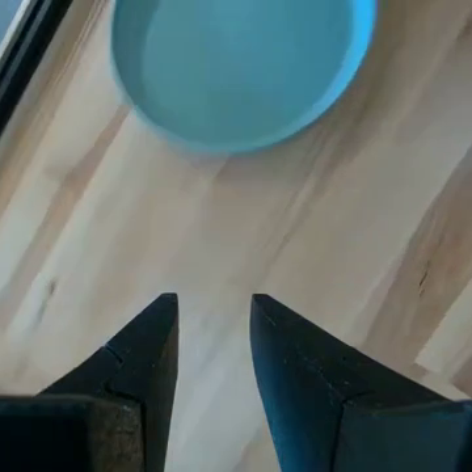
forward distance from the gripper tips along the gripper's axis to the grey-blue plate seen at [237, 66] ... 24.4 cm
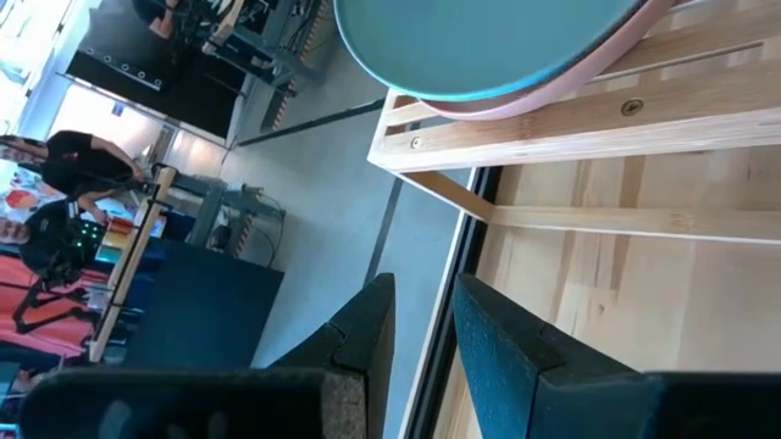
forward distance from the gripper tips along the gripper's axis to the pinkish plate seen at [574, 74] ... 10.1 cm
